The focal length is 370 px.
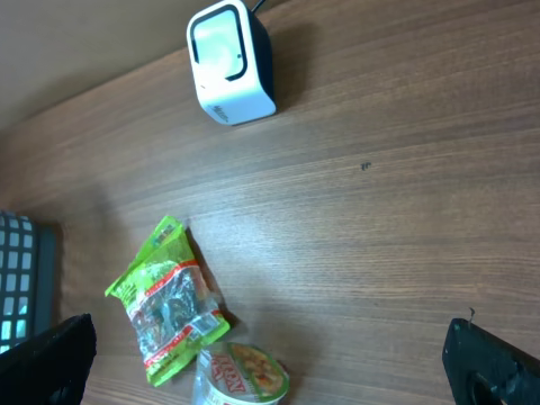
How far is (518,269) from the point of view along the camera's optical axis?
12.07 inches

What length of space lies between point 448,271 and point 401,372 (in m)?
0.104

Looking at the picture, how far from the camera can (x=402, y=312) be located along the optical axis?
346 millimetres

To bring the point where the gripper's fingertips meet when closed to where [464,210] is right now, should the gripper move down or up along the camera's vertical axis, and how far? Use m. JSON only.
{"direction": "up", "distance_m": 0.027}

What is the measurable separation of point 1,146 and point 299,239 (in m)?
0.799

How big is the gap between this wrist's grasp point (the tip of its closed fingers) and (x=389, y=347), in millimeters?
294

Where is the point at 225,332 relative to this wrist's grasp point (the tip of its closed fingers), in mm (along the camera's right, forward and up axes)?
(-51, 328, -116)

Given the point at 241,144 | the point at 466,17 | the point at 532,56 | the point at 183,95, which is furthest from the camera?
the point at 183,95

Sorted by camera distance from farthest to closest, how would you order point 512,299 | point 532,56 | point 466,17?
point 466,17 > point 532,56 > point 512,299

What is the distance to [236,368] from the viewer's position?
14.08 inches

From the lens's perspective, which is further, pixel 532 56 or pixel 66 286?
pixel 66 286

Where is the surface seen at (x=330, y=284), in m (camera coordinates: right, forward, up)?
(0.064, 0.387, -0.086)

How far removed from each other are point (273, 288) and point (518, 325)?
234mm

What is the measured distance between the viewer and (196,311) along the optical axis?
1.406 feet

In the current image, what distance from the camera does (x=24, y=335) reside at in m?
0.573

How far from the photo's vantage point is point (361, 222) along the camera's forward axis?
38.1cm

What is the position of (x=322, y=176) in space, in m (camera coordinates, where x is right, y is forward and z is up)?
(0.059, 0.414, 0.030)

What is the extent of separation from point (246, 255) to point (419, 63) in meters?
0.287

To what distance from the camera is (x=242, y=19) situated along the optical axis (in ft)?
1.336

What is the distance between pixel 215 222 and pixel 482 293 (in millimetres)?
308

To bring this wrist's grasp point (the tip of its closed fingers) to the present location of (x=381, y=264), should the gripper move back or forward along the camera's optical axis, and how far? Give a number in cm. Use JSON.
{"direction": "forward", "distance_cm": 26.9}

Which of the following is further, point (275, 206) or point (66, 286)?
point (66, 286)

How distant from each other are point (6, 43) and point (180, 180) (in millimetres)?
360

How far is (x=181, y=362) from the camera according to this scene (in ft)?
1.427

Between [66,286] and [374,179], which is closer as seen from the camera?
[374,179]

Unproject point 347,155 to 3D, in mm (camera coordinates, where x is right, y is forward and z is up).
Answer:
(85, 403, 52)

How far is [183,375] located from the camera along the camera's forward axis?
1.515ft
